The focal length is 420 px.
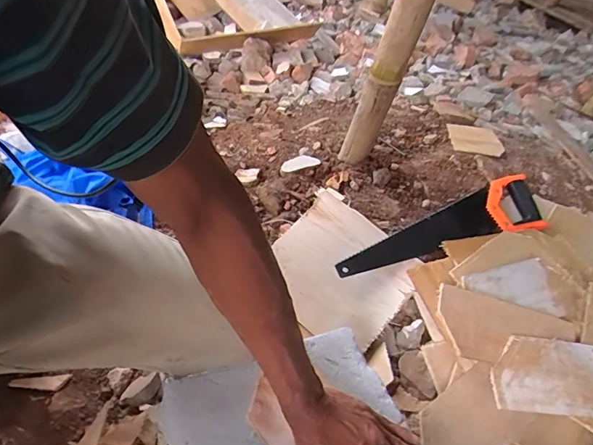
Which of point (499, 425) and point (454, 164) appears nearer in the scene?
point (499, 425)

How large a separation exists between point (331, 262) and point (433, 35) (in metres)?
1.335

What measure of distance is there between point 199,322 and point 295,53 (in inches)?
47.86

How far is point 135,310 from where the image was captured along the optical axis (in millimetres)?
436

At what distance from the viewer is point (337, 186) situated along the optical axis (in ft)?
2.751

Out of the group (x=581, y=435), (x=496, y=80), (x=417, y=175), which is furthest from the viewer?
(x=496, y=80)

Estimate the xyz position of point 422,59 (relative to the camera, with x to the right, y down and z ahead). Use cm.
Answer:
(44.1, -57.6, 148.3)

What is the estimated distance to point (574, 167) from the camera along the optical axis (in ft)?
3.696

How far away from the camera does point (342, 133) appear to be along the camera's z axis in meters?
1.038

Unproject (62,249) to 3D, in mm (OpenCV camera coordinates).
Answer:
(-242, 28, 427)

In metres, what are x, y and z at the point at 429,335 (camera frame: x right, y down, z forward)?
(0.203, 0.173, 0.641)

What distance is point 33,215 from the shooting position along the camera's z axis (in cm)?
43.4

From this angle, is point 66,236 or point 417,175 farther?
point 417,175

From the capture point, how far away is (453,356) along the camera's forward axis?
597 millimetres

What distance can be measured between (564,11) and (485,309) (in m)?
1.795

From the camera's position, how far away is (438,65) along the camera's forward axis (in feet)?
4.857

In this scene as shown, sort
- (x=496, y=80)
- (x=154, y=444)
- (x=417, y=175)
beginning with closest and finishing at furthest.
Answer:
(x=154, y=444)
(x=417, y=175)
(x=496, y=80)

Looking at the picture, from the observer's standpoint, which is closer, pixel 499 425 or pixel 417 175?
pixel 499 425

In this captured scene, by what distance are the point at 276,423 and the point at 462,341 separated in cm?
28.7

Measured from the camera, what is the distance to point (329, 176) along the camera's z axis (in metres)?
0.856

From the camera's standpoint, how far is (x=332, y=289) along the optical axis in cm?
67.3

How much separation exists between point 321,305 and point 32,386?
425 mm

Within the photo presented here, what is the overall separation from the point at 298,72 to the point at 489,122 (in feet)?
1.948
